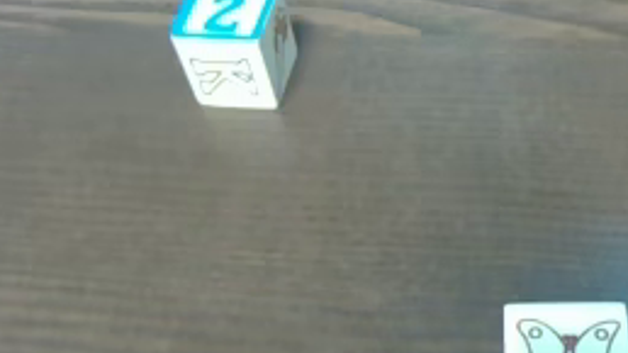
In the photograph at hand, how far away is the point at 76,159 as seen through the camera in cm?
29.0

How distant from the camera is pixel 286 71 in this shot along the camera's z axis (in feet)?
0.966

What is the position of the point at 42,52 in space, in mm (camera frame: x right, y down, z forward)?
(-97, -44, 330)

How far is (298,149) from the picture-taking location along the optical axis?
10.83 inches

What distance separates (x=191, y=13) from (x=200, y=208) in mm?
63

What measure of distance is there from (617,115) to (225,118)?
5.31 inches

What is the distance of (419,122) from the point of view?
0.895 ft

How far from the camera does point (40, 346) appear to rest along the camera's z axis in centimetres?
24.4

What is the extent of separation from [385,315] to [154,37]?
0.154 metres

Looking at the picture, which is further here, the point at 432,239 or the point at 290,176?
the point at 290,176

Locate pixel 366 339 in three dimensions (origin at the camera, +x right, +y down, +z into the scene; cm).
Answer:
(1.5, 4.6, 22.3)

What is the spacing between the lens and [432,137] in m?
0.268

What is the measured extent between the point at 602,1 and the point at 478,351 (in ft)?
0.519

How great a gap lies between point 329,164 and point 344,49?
0.056m

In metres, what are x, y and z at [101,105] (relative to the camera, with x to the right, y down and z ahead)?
(-0.071, -0.023, 0.305)

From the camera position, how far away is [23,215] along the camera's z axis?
0.911ft

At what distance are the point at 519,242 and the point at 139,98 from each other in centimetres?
14.7

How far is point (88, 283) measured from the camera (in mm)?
255

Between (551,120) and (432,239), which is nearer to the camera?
(432,239)

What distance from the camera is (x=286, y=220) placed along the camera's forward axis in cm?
25.7
